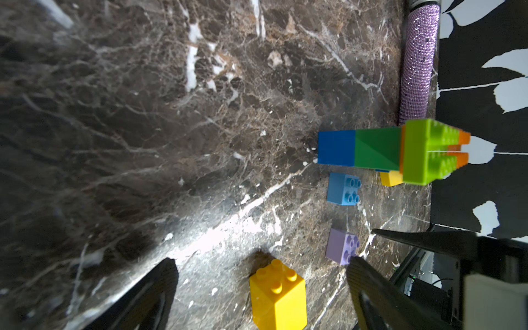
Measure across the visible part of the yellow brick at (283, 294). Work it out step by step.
True size ≈ 4.3 cm
Edges: (250, 296), (305, 293)
Size in the image = √((305 − 250)² + (296 − 293)²) = 55 px
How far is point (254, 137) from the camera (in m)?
0.146
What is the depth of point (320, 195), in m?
0.206
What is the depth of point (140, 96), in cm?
9.9
